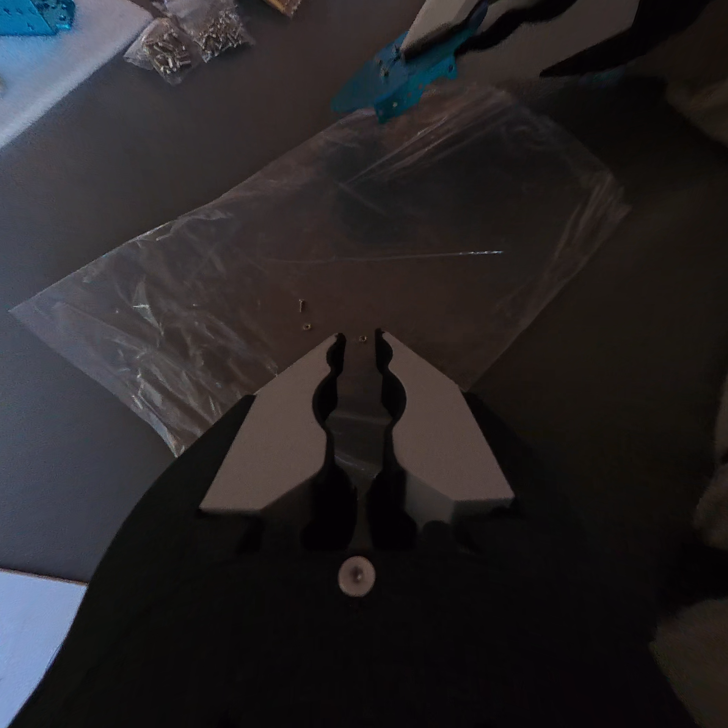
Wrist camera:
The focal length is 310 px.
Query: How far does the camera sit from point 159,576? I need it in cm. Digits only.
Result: 5.3
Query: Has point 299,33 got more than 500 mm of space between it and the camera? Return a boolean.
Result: false
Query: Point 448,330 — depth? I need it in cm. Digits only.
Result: 17.1
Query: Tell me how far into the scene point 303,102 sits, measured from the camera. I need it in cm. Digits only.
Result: 20.5
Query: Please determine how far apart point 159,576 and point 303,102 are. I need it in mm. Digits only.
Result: 261
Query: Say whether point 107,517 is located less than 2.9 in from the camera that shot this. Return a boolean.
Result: false
